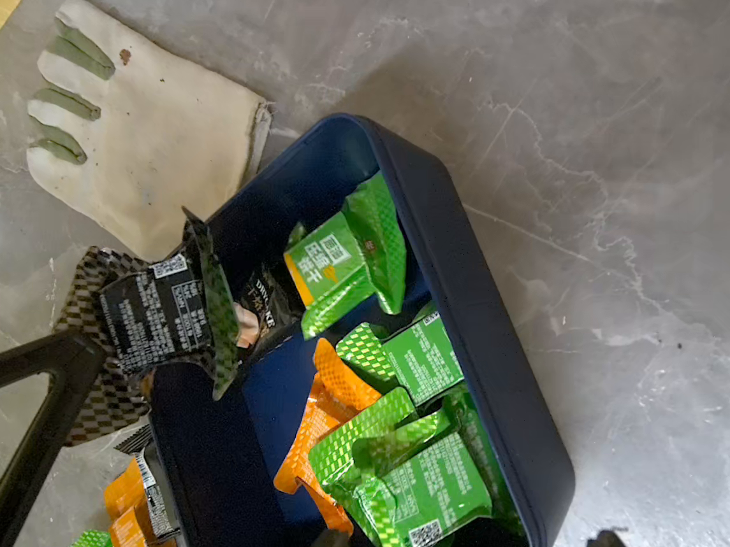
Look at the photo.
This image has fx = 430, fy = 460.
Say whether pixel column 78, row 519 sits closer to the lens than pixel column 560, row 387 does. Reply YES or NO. NO
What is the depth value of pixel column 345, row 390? Close to 23 centimetres.
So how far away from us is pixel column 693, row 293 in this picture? Depth: 15 centimetres.
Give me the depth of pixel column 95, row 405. The depth is 19 centimetres.
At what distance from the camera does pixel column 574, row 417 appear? That's 18 centimetres.
